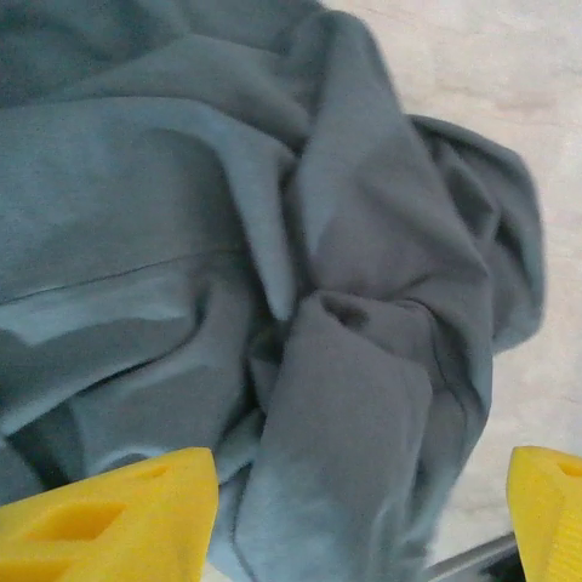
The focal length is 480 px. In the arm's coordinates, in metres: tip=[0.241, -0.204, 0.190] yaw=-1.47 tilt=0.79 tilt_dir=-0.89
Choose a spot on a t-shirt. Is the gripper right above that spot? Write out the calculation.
T-shirt: at (341, 364)
Spot straight below the gripper: (153, 368)
Offset right in the picture ≈ 0.069 m
Offset up in the picture ≈ -0.003 m
Picture right, in the arm's axes = (cos(yaw), sin(yaw)) = (cos(-1.47), sin(-1.47)) = (0.101, -0.995)
Picture up, in the arm's axes = (-sin(yaw), cos(yaw)) = (0.995, 0.101)
Move = offset right · picture right + offset up · picture up = 0.069 · (0.101, -0.995) + (-0.003) · (0.995, 0.101) = (0.004, -0.069) m
New position = tip + move = (0.241, -0.204) + (0.004, -0.069) = (0.245, -0.273) m
Length of the move = √(0.004² + (-0.069)²) = 0.069 m
Lined up (within 0.02 m)? 0.069 ≥ 0.02, so no
